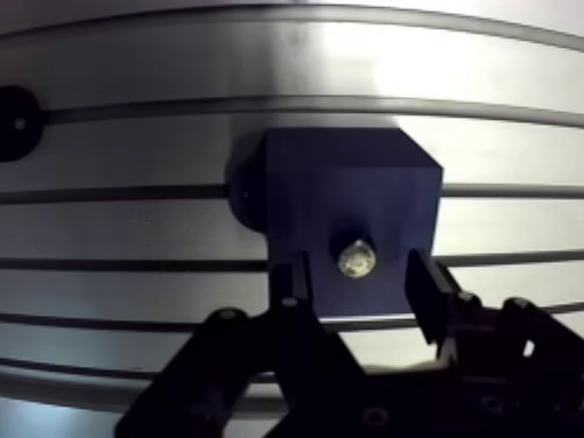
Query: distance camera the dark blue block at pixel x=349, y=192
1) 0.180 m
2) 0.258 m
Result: 1
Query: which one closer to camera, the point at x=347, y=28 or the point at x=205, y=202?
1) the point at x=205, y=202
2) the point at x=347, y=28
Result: 2
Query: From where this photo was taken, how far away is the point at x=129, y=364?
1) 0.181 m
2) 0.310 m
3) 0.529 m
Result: 2
